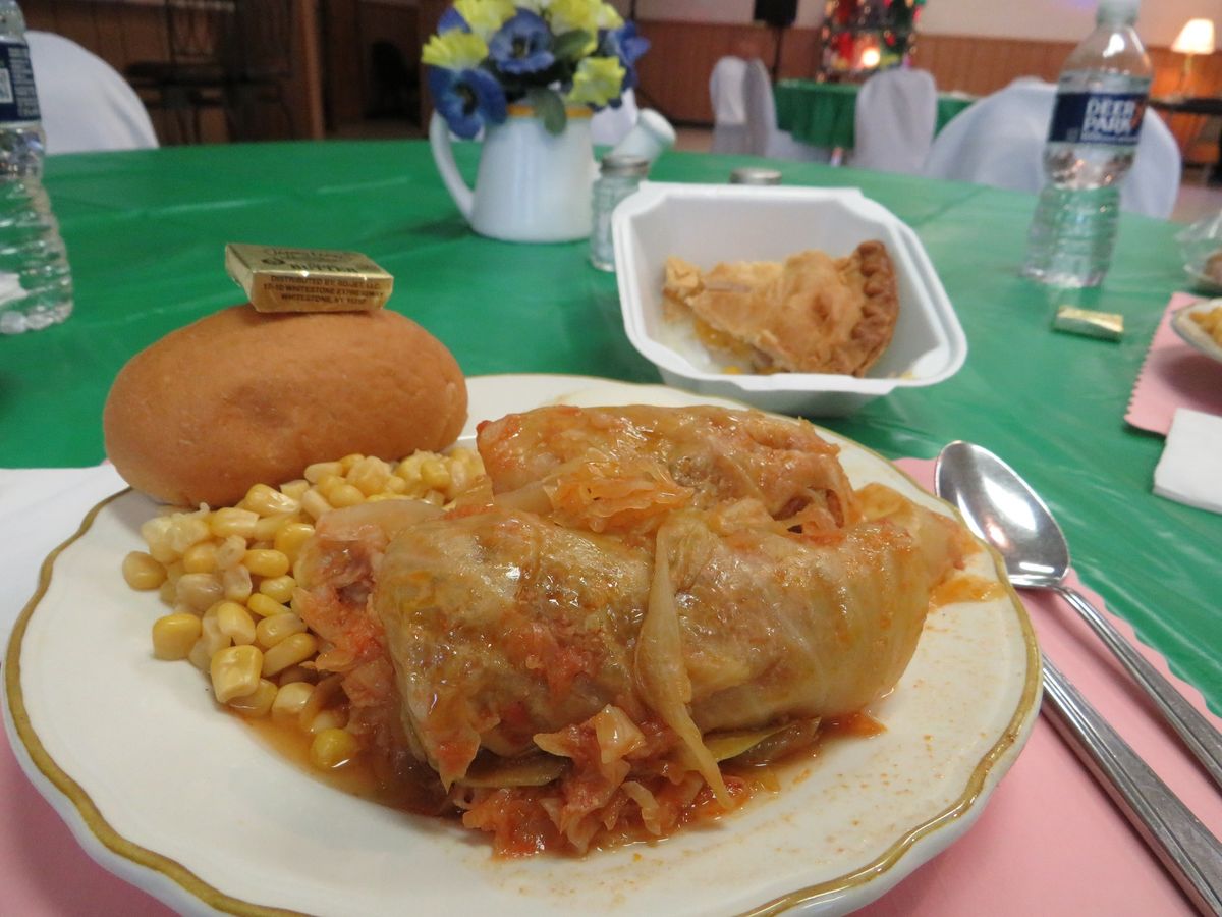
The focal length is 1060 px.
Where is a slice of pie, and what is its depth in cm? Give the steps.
Pixel: (792, 310)
Opposite edges: (667, 307), (897, 312)
Size in pixels = √((897 − 667)² + (312 − 307)²) = 230 px
Real size ≈ 9.3 cm
Depth = focal length × real size ÷ size in pixels = 1060 × 9.3 ÷ 230 = 42.9 cm
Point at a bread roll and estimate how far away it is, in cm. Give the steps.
Pixel: (276, 401)
Opposite edges: (105, 428), (459, 369)
Size in pixels = √((459 − 105)² + (428 − 369)²) = 359 px
Real size ≈ 10.2 cm
Depth = focal length × real size ÷ size in pixels = 1060 × 10.2 ÷ 359 = 30.1 cm
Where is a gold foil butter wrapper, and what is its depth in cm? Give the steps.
Pixel: (307, 279)
Opposite edges: (225, 268), (391, 288)
Size in pixels = √((391 − 225)² + (288 − 268)²) = 167 px
Real size ≈ 4.9 cm
Depth = focal length × real size ÷ size in pixels = 1060 × 4.9 ÷ 167 = 31.1 cm
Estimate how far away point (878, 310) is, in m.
0.419
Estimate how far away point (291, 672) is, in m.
0.262
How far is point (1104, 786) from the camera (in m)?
0.246
